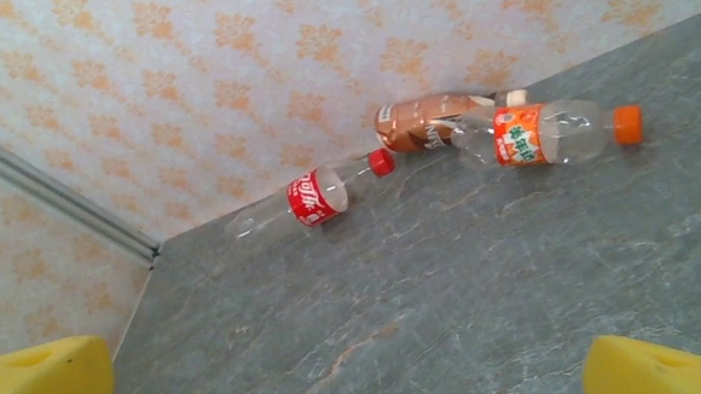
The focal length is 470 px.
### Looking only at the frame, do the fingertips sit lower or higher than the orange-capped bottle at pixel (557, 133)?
In the frame, the fingertips appear lower than the orange-capped bottle at pixel (557, 133).

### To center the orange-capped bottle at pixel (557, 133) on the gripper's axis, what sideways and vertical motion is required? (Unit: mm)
Move 175 mm to the right and 63 mm down.

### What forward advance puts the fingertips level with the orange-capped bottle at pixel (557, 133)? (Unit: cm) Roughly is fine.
30 cm.

